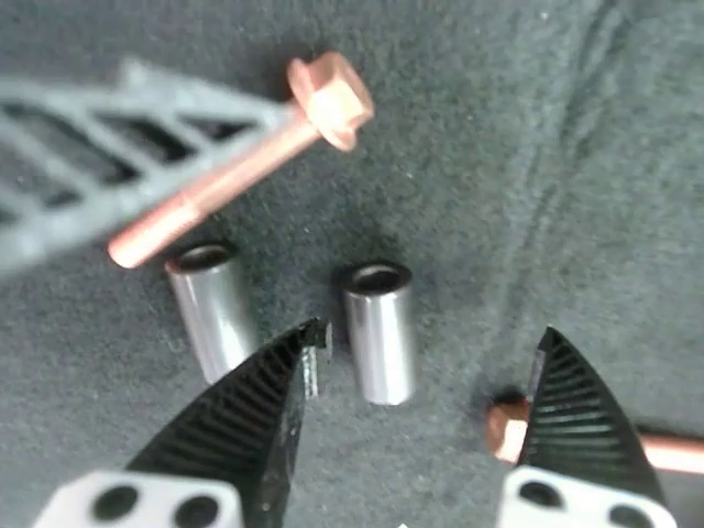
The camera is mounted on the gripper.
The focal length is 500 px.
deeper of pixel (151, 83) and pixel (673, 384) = Pixel (673, 384)
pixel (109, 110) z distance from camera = 12.6 centimeters
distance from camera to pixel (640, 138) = 13.6 centimeters
